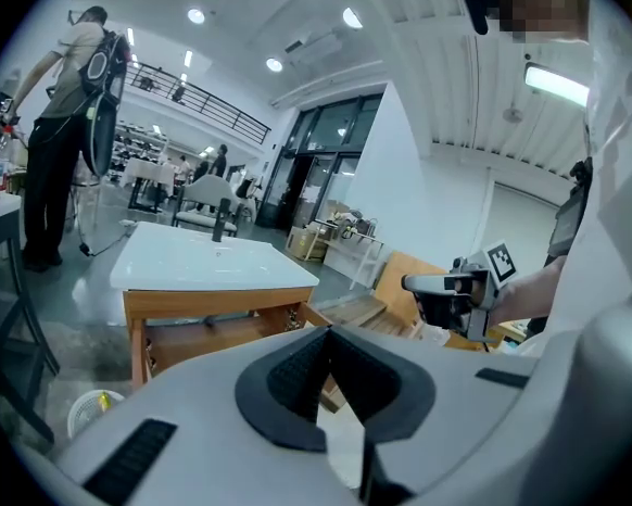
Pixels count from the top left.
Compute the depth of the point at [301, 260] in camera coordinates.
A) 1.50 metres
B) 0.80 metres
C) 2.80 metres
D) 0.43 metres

C)

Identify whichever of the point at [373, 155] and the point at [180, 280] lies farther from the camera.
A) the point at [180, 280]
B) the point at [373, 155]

B)

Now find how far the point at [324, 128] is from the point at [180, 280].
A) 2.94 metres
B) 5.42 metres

B)

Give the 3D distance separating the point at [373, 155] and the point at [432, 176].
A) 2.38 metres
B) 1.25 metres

B)

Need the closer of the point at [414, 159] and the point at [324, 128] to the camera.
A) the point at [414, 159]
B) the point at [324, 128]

A)

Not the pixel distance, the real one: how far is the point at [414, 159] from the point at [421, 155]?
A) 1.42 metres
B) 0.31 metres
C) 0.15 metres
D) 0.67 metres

C)

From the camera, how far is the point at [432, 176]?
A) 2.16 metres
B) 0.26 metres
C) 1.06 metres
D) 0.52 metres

A)

